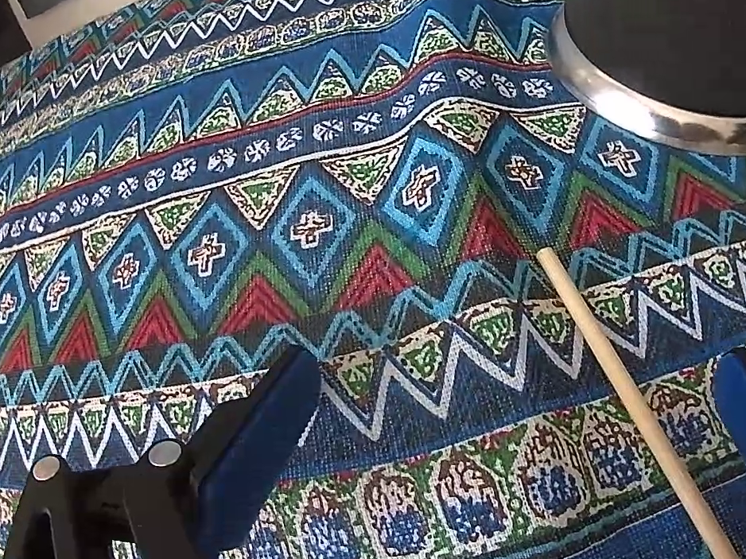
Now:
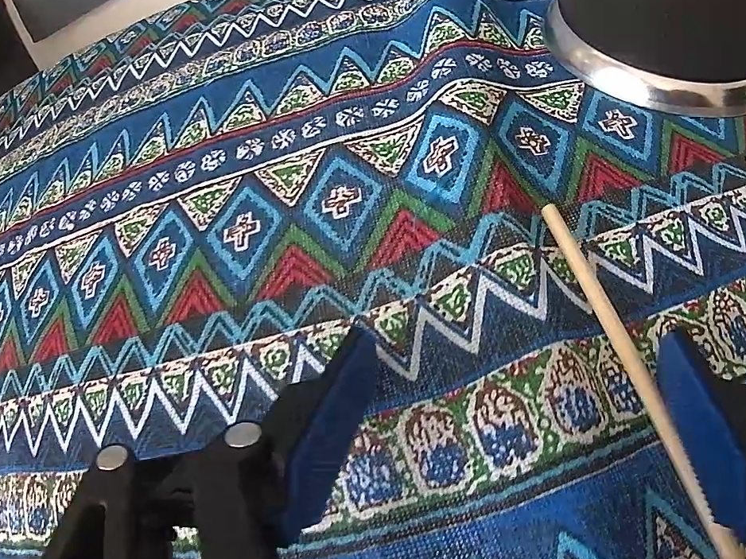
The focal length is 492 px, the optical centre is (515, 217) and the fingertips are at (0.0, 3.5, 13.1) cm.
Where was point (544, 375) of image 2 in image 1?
[518, 452]
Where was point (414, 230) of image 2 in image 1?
[386, 270]
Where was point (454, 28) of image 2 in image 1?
[448, 36]
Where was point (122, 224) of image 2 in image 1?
[89, 232]
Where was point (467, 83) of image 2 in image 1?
[455, 103]
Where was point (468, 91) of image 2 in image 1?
[456, 113]
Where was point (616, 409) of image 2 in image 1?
[600, 485]
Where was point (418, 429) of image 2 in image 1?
[378, 494]
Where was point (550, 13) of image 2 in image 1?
[555, 23]
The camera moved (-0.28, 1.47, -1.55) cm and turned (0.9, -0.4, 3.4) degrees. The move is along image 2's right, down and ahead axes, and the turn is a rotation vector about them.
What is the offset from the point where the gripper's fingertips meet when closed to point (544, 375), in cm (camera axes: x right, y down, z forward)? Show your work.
Same point in image 1: (518, 452)
Lens distortion: too large to triangulate
Depth by eye ≈ 12.0 cm
Right of the camera = (x - centre x) · depth / focal length = (544 - 515) · 12.0 / 492 = 0.7 cm
Down from the camera = (y - centre y) · depth / focal length = (375 - 217) · 12.0 / 492 = 3.9 cm
From the fingertips = (right, down, depth) - fingertips = (0.7, 3.9, 12.0) - (0.0, 3.5, 13.1) = (0.7, 0.4, -1.1) cm
Would closing now pinch that exact spot? yes
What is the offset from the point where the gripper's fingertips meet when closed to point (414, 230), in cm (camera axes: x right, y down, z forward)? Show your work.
Same point in image 1: (386, 270)
Lens distortion: small
With the camera's turn undone = (386, 270) rotated by (-0.9, 0.4, -3.4) degrees = (393, 285)
Parallax in y = 285 - 230 = 55 px
Pixels from centre = 285 - 217 = 68 px
Depth = (focal length · move down - pixels from centre · move ahead) / parallax = (492 · 1.47 - 68 · (-1.55)) / 55 = (723.24 - (-105.4)) / 55 = 828.64 / 55 = 15.1 cm
Right of the camera = (x - centre x) · depth / focal length = (414 - 515) · 15.1 / 492 = -3.1 cm
Down from the camera = (y - centre y) · depth / focal length = (230 - 217) · 15.1 / 492 = 0.4 cm
From the fingertips = (right, down, depth) - fingertips = (-3.1, 0.4, 15.1) - (0.0, 3.5, 13.1) = (-3.1, -3.1, 2.0) cm
Would closing now pinch that exact spot? no
